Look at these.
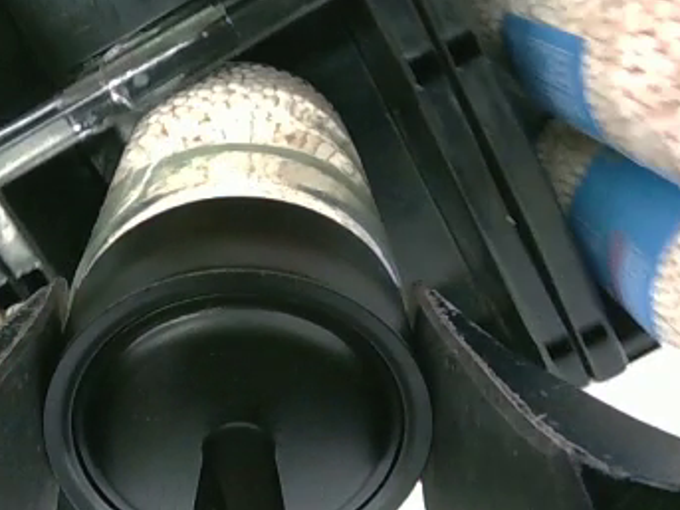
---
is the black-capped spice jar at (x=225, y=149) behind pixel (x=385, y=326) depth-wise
Yes.
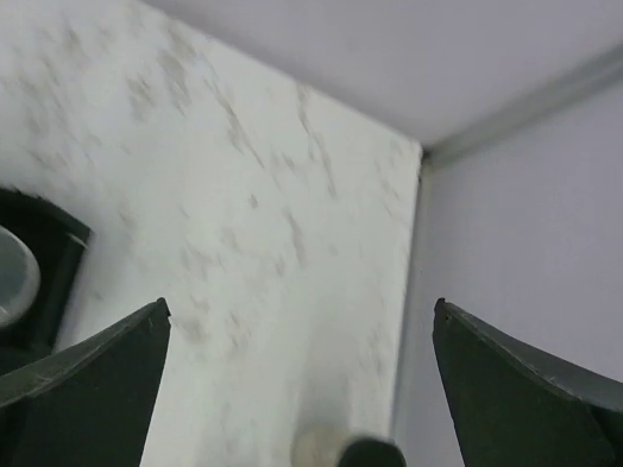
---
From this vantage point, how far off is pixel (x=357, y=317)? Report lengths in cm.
Pixel (x=357, y=317) has a depth from the camera of 55.3 centimeters.
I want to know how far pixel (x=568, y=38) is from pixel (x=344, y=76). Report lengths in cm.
The real-world distance between pixel (x=568, y=38) and pixel (x=344, y=76) is approximately 24.7 centimeters.
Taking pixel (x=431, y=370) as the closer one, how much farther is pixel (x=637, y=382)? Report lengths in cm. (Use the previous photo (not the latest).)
The difference in camera distance, pixel (x=637, y=382) minus pixel (x=431, y=370), is 20.0 centimeters.
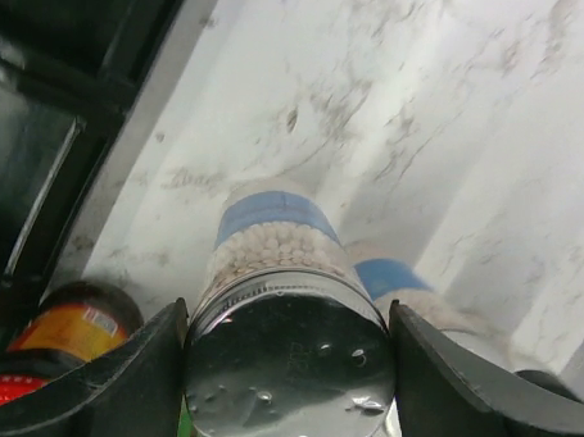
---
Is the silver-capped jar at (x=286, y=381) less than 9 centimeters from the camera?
No.
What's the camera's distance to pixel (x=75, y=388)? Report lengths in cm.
The depth of pixel (x=75, y=388) is 8.5 centimeters.
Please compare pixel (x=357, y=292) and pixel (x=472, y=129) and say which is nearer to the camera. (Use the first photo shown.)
In the comparison between pixel (x=357, y=292) and pixel (x=472, y=129), the closer to the camera is pixel (x=357, y=292).
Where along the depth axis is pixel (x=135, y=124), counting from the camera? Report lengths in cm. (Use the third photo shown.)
The estimated depth of pixel (x=135, y=124) from the camera is 30.4 centimeters.
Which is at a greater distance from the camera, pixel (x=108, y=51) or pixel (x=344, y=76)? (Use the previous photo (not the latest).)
As for pixel (x=108, y=51) and pixel (x=344, y=76), the farther away is pixel (x=344, y=76).
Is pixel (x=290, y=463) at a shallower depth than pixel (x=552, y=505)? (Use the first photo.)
No.
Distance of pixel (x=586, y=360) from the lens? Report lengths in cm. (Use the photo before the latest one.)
Along the camera's viewing axis, pixel (x=586, y=360) is 42.0 centimeters out.
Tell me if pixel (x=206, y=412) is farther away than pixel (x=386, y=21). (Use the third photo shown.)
No.
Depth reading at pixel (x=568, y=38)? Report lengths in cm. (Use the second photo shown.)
The depth of pixel (x=568, y=38) is 48.2 centimeters.
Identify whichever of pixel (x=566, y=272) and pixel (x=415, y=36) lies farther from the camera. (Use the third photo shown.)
Of the two, pixel (x=566, y=272) and pixel (x=415, y=36), the farther is pixel (x=566, y=272).
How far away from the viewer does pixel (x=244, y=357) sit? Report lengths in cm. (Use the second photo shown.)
Seen from the camera, pixel (x=244, y=357) lies at a depth of 47.4 centimeters.
